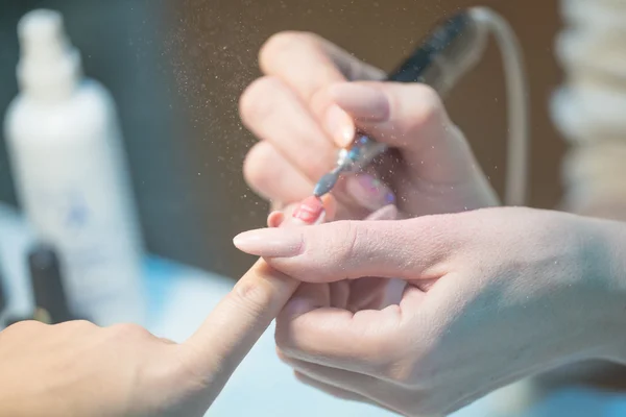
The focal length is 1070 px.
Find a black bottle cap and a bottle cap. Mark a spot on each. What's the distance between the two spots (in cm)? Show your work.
Black bottle cap: pixel (47, 286), depth ~ 48.2 cm
Bottle cap: pixel (46, 56), depth ~ 47.4 cm
Gap across the image ~ 10.2 cm
Depth gap = 48.2 - 47.4 = 0.8 cm
Total distance = sqrt(gap across the image**2 + depth gap**2) = sqrt(10.2**2 + 0.8**2) = 10.2 cm
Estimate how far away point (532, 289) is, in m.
0.370
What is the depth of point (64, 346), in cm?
33.9
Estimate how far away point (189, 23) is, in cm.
35.9
